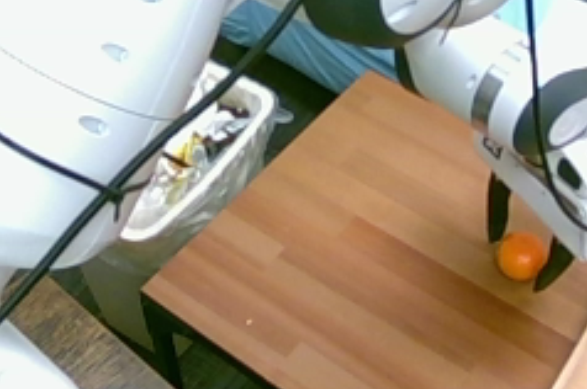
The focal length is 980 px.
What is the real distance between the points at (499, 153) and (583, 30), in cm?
23.0
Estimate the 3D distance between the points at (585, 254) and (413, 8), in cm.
54.1
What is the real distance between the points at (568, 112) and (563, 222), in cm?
17.5
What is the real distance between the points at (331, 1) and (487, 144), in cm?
61.9
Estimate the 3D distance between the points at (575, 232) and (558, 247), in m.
0.05
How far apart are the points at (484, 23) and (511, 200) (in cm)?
27.5
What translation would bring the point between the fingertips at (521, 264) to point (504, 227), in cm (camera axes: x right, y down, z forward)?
-1.5, -3.9, 1.8
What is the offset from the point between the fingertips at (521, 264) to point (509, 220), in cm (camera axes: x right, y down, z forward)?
-1.1, -4.8, 1.3
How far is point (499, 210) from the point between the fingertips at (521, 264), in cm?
6.5
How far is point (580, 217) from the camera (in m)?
0.93
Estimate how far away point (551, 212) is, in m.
0.97
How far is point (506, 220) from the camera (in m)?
1.09
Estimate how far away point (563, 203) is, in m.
0.96
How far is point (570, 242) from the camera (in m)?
0.95
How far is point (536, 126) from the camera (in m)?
0.82
